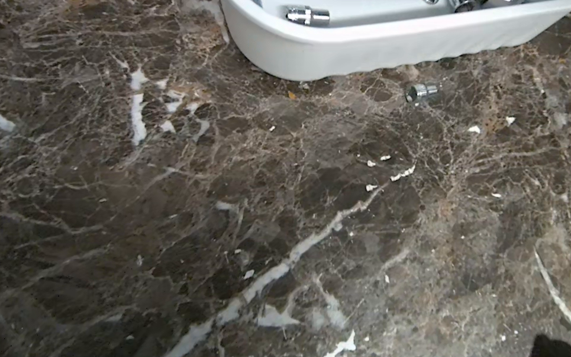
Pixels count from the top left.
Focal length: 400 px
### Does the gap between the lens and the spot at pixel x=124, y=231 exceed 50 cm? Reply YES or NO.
NO

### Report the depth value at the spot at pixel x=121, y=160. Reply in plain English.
Roughly 21.0 cm.

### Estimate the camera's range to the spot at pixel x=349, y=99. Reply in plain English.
Maybe 22.9 cm.

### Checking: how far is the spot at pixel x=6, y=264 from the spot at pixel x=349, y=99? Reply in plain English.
I'd say 17.5 cm.

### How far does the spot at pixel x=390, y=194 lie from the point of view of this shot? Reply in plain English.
The camera is 21.7 cm from the spot at pixel x=390, y=194.

